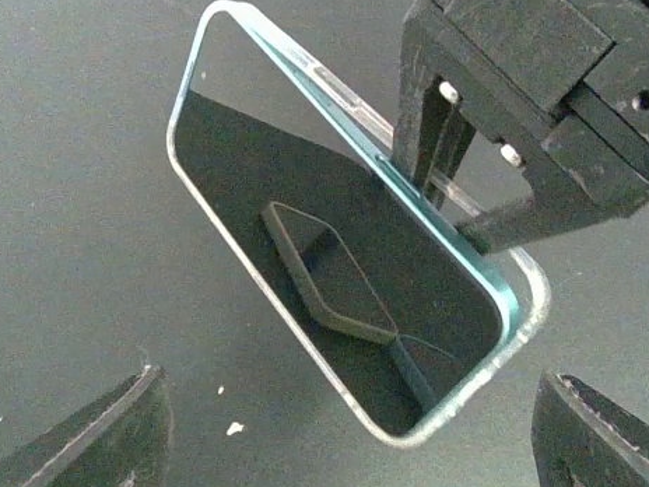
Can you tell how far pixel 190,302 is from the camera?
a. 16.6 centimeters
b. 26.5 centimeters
b
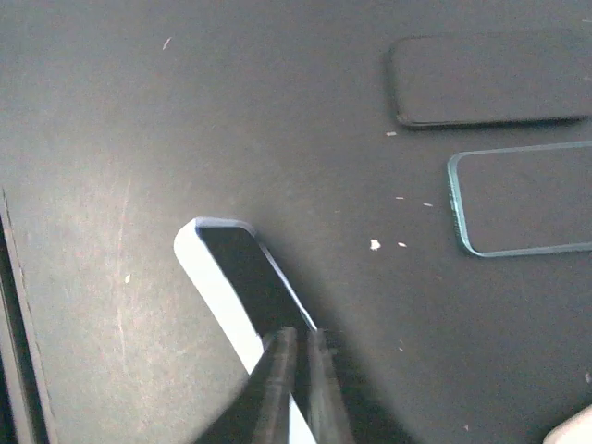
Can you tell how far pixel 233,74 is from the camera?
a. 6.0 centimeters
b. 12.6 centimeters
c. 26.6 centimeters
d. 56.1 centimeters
c
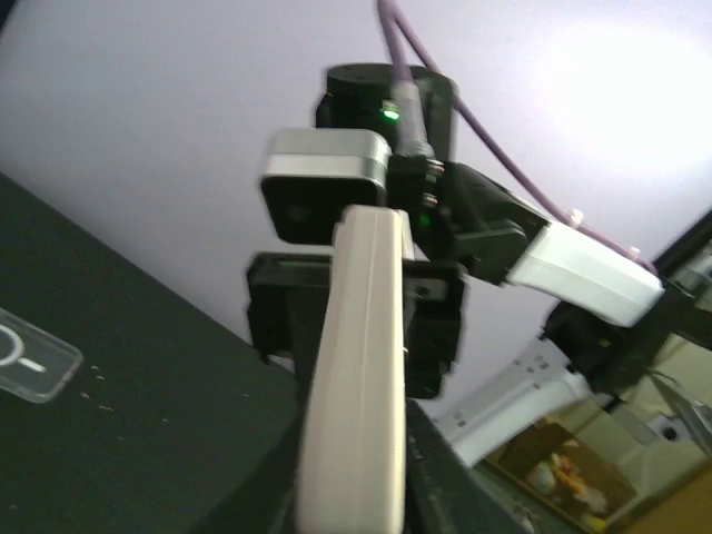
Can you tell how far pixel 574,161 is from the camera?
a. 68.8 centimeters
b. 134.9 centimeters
a
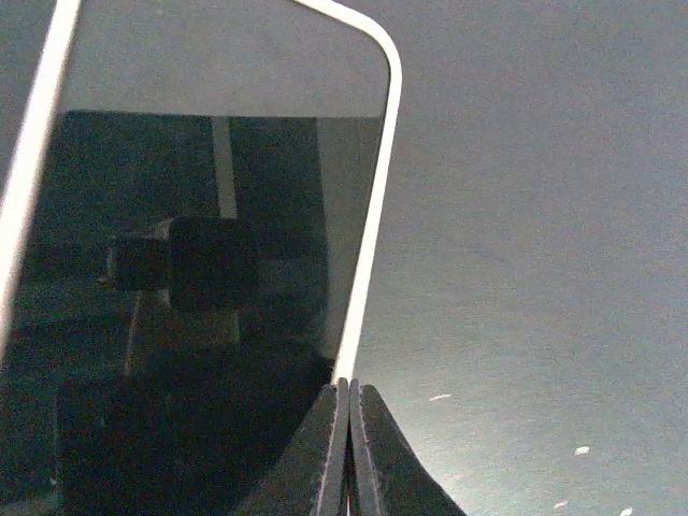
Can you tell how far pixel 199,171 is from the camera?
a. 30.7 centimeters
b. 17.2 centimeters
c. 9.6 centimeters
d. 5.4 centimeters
c
